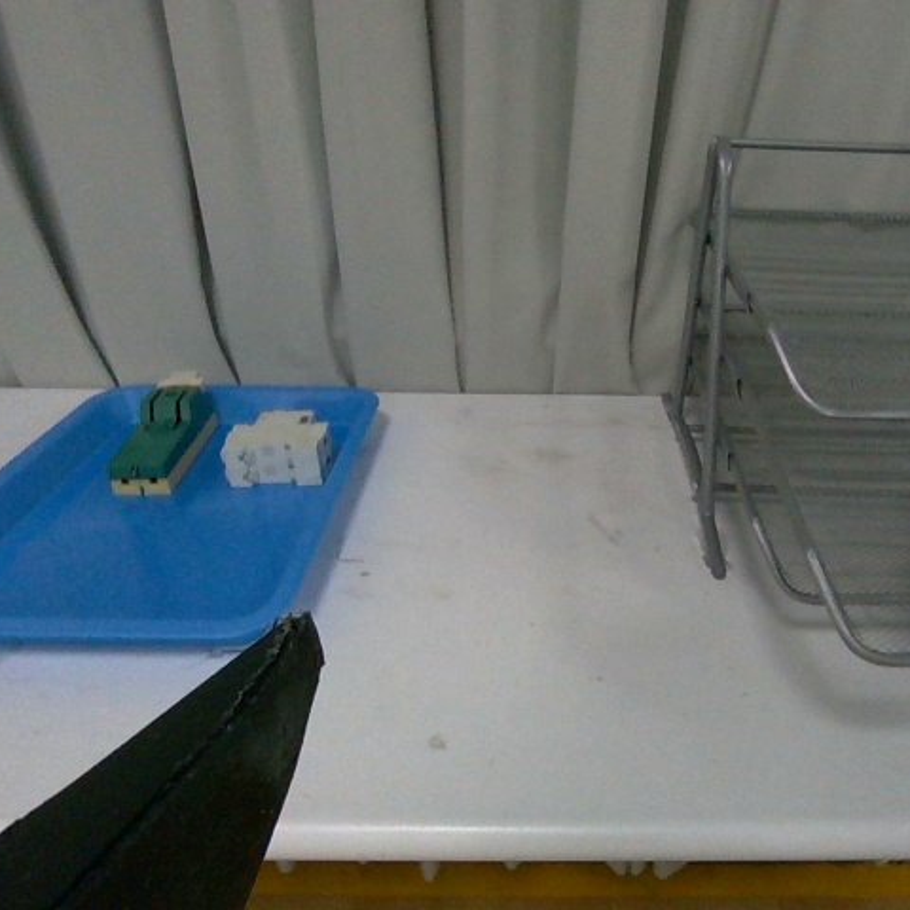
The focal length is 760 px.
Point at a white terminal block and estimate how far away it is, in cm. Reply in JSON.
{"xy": [283, 446], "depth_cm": 60.9}
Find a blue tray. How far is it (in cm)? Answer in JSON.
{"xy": [50, 560], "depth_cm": 54.1}
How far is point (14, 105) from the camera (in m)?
0.626
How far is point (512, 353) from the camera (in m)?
0.746
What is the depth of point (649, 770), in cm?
39.0
